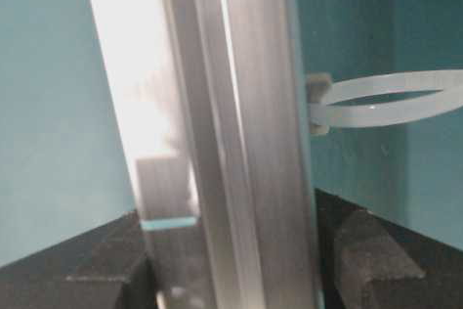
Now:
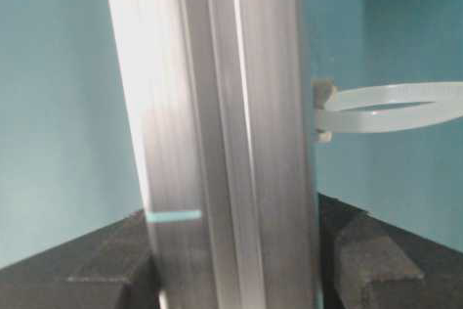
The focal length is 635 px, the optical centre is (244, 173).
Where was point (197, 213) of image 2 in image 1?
moved
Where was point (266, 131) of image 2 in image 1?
moved
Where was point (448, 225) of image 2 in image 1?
out of view
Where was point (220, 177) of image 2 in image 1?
moved
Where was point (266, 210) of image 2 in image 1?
moved
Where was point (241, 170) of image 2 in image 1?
moved
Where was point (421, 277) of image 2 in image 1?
on the gripper
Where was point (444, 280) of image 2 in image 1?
on the gripper
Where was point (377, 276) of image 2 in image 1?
on the gripper
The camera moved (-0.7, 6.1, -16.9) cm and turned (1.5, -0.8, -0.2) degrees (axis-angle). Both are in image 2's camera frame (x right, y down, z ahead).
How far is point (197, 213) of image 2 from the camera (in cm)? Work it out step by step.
Match in image 1: it moved, so can't triangulate
Depth ≈ 11.5 cm
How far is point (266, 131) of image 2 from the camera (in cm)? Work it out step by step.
Match in image 1: it moved, so can't triangulate
Depth ≈ 11.0 cm
